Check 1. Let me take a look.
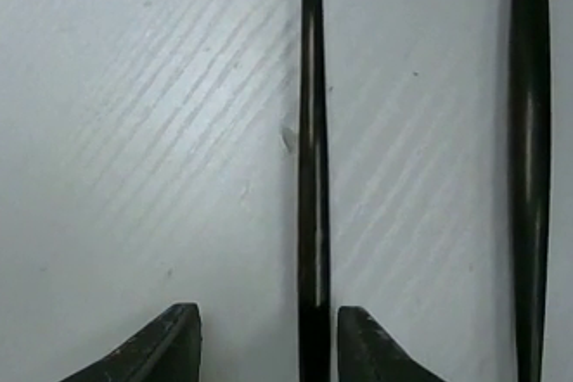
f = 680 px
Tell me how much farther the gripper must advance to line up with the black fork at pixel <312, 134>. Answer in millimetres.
roughly 36 millimetres
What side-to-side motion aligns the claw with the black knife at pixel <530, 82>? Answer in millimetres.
right 58 millimetres
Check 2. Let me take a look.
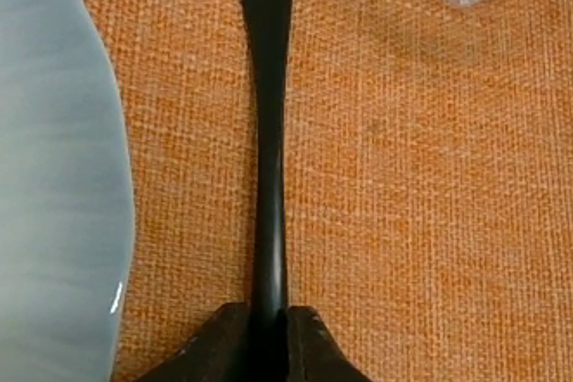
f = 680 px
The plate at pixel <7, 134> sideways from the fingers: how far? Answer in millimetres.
left 43 millimetres
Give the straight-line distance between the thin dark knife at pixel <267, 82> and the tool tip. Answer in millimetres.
roughly 54 millimetres
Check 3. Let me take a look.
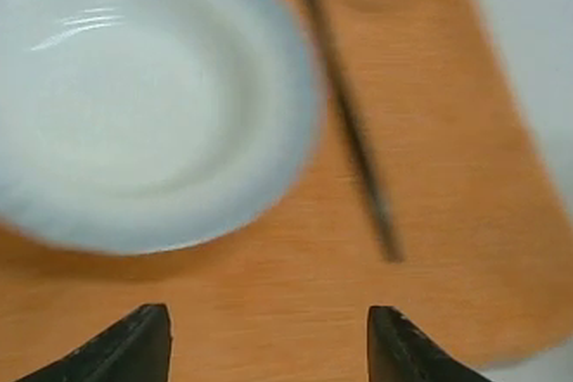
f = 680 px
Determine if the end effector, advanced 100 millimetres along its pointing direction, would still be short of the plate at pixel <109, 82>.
yep
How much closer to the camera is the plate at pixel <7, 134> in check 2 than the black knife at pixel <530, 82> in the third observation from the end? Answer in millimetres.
44 millimetres
